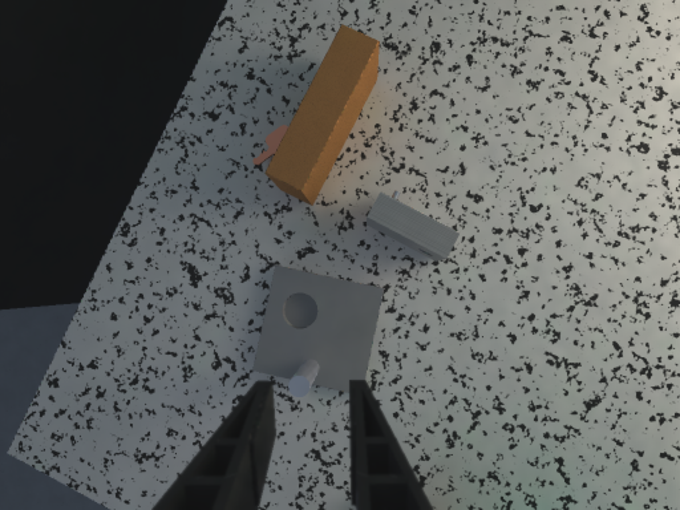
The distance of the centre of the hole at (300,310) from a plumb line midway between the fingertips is 0.045 metres.
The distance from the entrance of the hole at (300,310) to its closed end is 0.010 metres.
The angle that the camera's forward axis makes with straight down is 5 deg.
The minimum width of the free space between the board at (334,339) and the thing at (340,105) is 0.062 metres.
